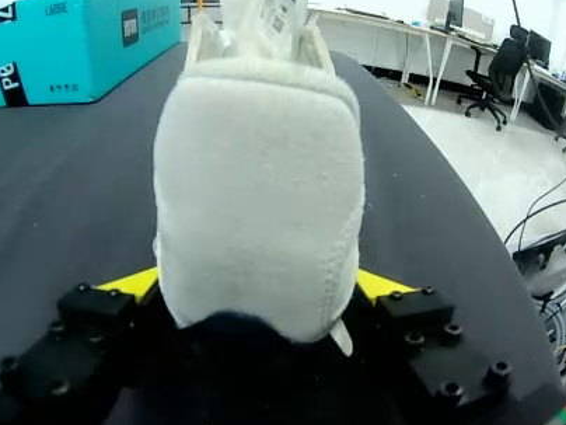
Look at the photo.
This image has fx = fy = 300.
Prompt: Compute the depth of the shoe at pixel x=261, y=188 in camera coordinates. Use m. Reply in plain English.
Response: Roughly 0.057 metres.

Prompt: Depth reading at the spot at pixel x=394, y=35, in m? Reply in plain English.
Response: It's about 2.654 metres away.

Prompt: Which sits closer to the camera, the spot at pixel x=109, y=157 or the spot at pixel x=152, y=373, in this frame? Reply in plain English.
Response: The spot at pixel x=152, y=373 is closer.

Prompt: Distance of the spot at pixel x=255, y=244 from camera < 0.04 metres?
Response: nope

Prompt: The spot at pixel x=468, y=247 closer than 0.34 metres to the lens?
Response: yep

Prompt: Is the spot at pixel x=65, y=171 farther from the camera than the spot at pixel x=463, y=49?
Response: nope

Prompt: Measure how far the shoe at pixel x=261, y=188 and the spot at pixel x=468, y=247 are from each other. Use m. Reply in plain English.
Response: I'd say 0.196 metres.

